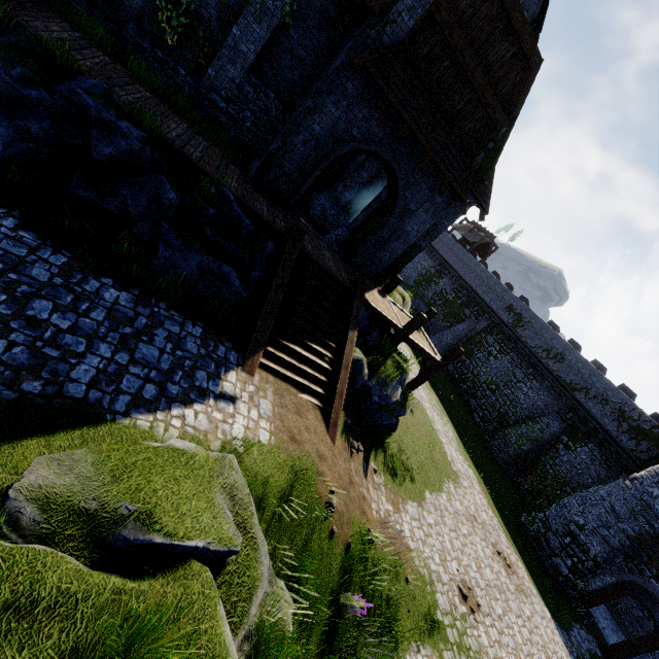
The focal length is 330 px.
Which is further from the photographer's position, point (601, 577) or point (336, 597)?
point (601, 577)

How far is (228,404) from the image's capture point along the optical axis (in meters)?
6.75

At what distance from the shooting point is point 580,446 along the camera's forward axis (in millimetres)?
24766

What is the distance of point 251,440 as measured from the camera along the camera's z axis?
6578 millimetres

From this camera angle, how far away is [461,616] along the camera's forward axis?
10.8m

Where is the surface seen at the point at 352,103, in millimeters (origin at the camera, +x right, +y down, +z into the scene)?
(733, -7154, 10430)

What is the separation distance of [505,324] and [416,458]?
76.4 feet

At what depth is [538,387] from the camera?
94.7ft

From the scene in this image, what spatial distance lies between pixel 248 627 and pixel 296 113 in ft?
42.4

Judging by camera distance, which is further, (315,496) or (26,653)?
(315,496)

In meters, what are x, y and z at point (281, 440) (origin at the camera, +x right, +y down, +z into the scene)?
(-1.07, 2.48, 7.39)

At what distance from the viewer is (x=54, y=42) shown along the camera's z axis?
6.62 m

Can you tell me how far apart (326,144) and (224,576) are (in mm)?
11650

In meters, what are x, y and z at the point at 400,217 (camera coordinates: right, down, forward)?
(2.79, -4.42, 13.03)

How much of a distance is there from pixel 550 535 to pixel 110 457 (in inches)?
997

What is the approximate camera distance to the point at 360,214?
16328 mm

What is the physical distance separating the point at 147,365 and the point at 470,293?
39240mm

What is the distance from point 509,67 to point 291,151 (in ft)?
24.3

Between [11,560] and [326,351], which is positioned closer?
[11,560]

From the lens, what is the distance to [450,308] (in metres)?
40.4

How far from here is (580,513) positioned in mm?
19812

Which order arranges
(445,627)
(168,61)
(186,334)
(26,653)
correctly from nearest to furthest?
(26,653) → (186,334) → (445,627) → (168,61)

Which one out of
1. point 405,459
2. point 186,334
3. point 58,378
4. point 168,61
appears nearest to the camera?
point 58,378
